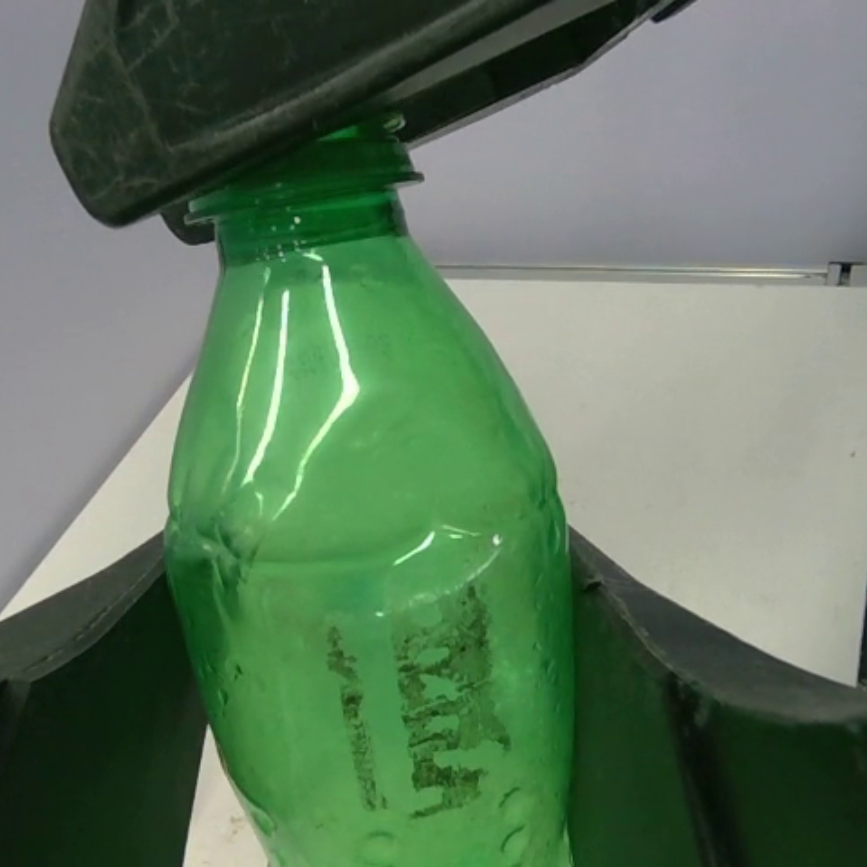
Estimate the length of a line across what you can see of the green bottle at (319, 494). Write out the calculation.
Real span ≈ 5.1 cm
Endpoints: (168, 494), (557, 494)
Apparent span = 557 − 168 = 389 px
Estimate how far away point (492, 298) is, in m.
0.833
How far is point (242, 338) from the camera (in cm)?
9.6
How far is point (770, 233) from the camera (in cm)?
76.4
